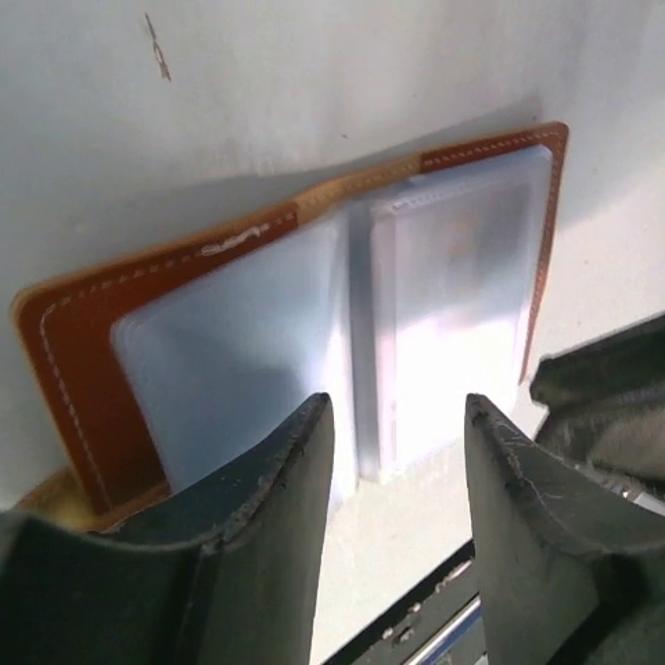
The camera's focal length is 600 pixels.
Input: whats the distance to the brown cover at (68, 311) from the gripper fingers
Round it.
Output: The fingertips are 8cm from the brown cover.
